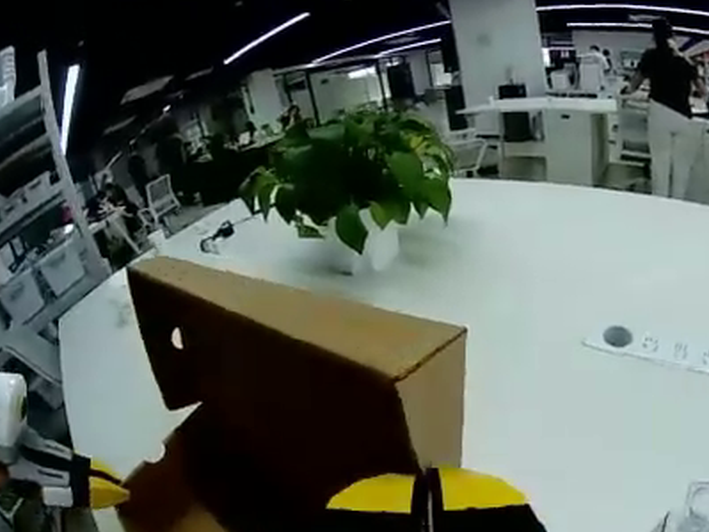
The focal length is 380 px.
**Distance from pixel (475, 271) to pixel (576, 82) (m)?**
~5.09 m

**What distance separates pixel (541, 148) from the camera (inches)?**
~158 in

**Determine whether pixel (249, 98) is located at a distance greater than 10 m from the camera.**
no

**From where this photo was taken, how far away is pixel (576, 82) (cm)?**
~404 cm

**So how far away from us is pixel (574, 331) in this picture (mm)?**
~409 mm

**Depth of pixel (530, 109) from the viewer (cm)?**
~269 cm

